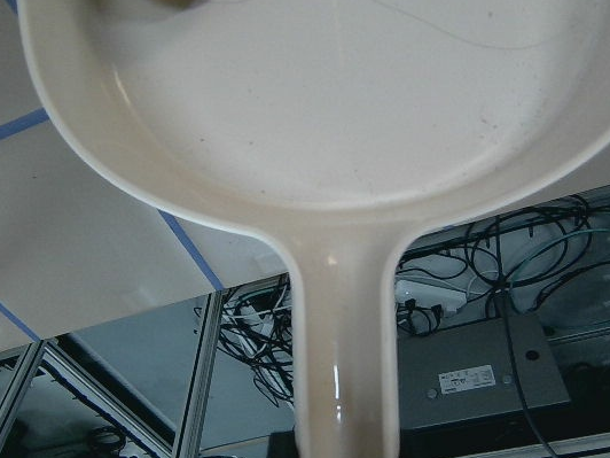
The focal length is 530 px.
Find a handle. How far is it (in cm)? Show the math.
Location: (342, 271)
Edges: (295, 390), (395, 385)
Apparent size = sqrt((395 - 295)^2 + (390 - 385)^2) = 100 px
Real size ≈ 2.9 cm
Depth = focal length * real size / apparent size = 530 * 2.9 / 100 = 15.4 cm
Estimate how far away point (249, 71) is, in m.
0.222
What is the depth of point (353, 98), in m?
0.220
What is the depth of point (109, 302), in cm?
60.7
